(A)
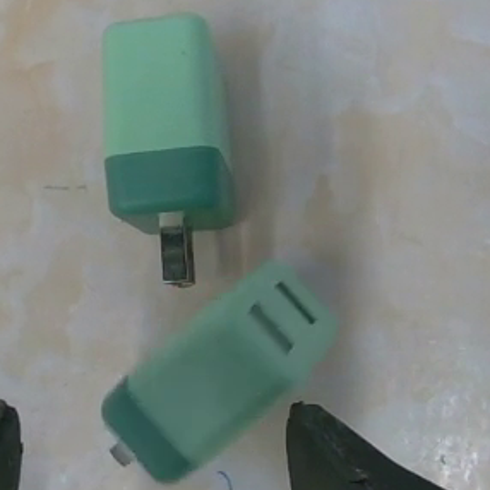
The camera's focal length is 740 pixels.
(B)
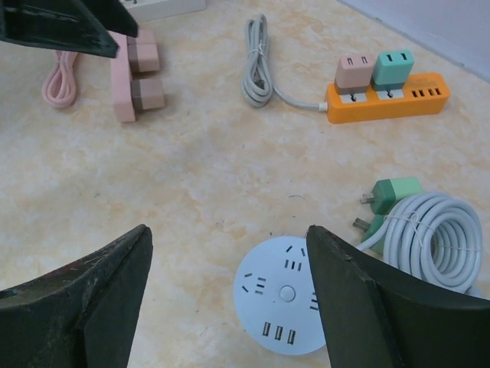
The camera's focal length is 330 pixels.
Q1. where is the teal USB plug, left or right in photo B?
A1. Right

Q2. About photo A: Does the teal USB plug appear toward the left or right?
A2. Left

